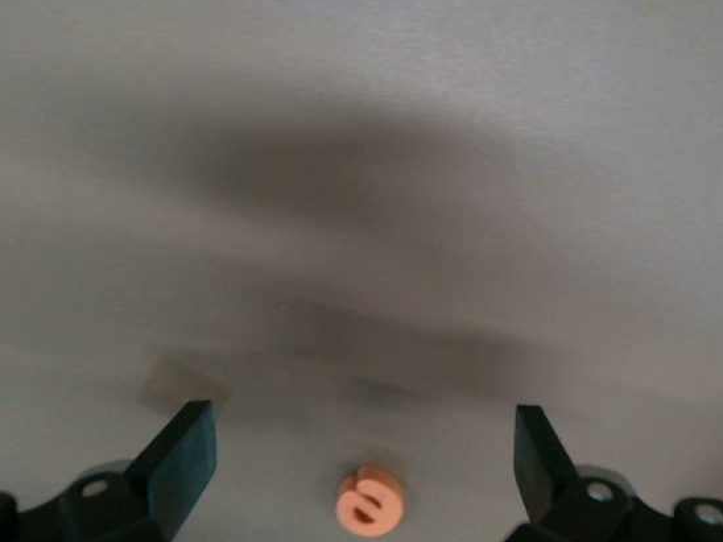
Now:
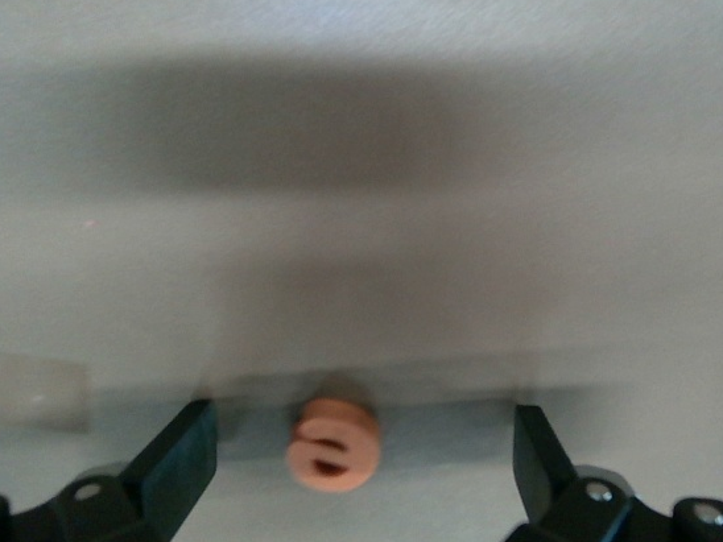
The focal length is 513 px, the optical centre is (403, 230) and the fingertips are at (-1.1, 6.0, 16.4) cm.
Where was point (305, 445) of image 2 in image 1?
[355, 495]
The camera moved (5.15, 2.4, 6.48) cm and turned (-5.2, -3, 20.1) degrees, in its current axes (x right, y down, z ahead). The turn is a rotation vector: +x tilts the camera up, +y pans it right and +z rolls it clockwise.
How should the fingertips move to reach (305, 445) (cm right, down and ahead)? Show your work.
Same point in image 1: (355, 495)
Lens distortion: small
With the camera's turn undone = (355, 495) rotated by (5.2, 3, -20.1) degrees = (465, 435)
Parallax in x = 465 − 305 = 160 px
Pixels from centre = 465 − 403 = 62 px
Depth = (focal length × move right − pixels from centre × move ahead) / parallax = (513 × 5.15 − 62 × 6.48) / 160 = (2641.95 − 401.76) / 160 = 2240.19 / 160 = 14.0 cm
Right of the camera = (x − centre x) × depth / focal length = (305 − 403) × 14.0 / 513 = -2.7 cm
Down from the camera = (y − centre y) × depth / focal length = (445 − 230) × 14.0 / 513 = 5.9 cm
Offset = (right, down, depth) − fingertips = (-2.7, 5.9, 14.0) − (-1.1, 6.0, 16.4) = (-1.6, -0.1, -2.4) cm
If I closed now, would that point be between the fingertips? yes
